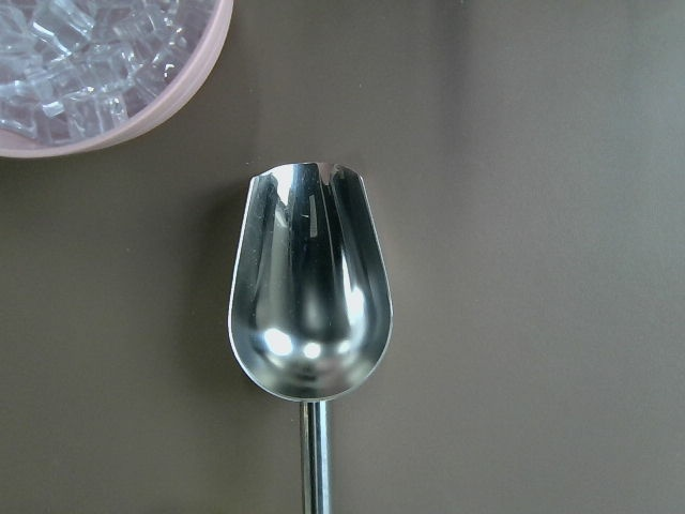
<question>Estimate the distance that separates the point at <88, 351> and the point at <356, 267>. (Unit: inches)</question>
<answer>7.7 inches.</answer>
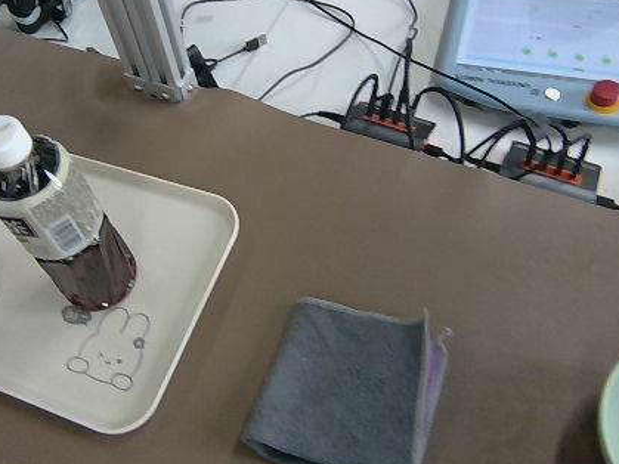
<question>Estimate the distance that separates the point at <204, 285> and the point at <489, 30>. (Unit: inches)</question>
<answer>18.6 inches.</answer>
